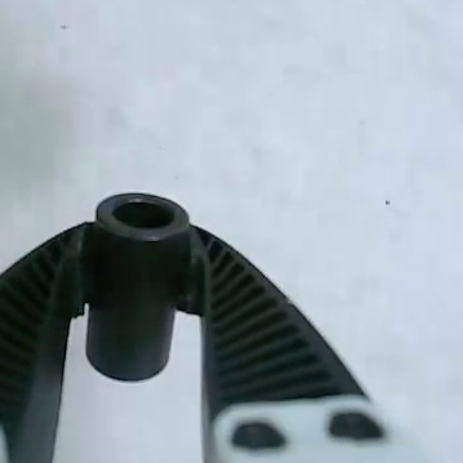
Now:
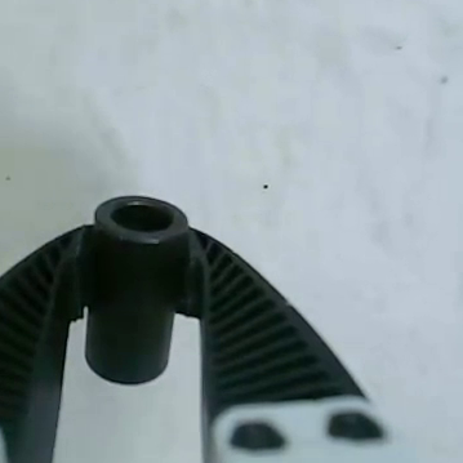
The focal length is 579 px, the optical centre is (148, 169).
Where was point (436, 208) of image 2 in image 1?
out of view
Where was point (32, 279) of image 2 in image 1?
on the gripper
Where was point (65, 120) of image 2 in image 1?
[214, 132]
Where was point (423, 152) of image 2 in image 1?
out of view
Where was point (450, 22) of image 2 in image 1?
out of view
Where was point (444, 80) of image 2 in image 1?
out of view
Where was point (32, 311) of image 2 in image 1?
on the gripper
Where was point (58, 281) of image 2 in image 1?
on the gripper
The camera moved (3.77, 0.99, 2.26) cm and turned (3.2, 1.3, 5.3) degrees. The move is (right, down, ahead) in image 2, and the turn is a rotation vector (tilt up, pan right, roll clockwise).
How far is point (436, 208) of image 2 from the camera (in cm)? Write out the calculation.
Same point in image 1: out of view, so can't triangulate
Depth by eye ≈ 16.4 cm
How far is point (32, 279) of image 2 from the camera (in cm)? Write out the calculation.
Same point in image 1: it moves with the camera, so can't triangulate
Depth by eye ≈ 11.3 cm
